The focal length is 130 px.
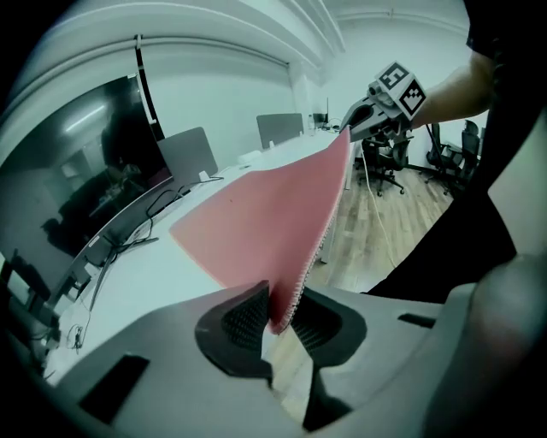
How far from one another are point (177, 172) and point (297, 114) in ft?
4.209

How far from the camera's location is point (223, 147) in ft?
2.866

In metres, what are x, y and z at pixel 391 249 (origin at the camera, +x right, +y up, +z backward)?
(1.009, -0.274, -0.881)

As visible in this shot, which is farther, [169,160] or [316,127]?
[316,127]

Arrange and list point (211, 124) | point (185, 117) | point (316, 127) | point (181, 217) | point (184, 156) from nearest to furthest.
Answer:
point (181, 217) → point (184, 156) → point (185, 117) → point (211, 124) → point (316, 127)

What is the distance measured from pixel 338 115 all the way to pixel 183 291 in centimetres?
304.2

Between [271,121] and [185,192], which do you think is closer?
[185,192]

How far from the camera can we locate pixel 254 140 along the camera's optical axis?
3.600 feet

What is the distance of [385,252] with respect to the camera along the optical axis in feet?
2.884

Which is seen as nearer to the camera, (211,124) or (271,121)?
(211,124)

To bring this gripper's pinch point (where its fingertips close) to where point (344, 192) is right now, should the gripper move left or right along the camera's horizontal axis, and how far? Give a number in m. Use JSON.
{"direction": "right", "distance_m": 0.962}

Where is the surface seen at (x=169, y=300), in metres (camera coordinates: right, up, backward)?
(-0.173, -0.137, -0.156)

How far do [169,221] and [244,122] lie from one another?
3.394 feet

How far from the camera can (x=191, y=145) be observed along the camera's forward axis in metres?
0.468

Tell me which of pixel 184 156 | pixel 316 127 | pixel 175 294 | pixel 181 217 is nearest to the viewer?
pixel 175 294

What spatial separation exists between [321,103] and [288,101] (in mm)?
911

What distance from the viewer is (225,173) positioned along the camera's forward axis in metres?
0.627

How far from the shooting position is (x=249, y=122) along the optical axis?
0.999m

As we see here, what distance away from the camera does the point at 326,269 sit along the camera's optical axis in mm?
910

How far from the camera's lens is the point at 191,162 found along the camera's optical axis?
493 millimetres

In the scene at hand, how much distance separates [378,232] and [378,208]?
0.414 m

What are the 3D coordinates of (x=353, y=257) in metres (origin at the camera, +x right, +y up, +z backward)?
(0.636, -0.325, -0.926)

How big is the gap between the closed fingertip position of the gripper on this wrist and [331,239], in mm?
829

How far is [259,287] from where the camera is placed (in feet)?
0.310

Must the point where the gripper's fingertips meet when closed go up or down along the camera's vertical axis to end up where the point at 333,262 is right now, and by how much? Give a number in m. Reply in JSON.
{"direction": "down", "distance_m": 0.298}

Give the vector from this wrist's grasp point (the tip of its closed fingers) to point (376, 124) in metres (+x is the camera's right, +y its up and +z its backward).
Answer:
(0.185, 0.231, -0.065)

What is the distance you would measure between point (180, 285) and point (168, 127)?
87.0cm
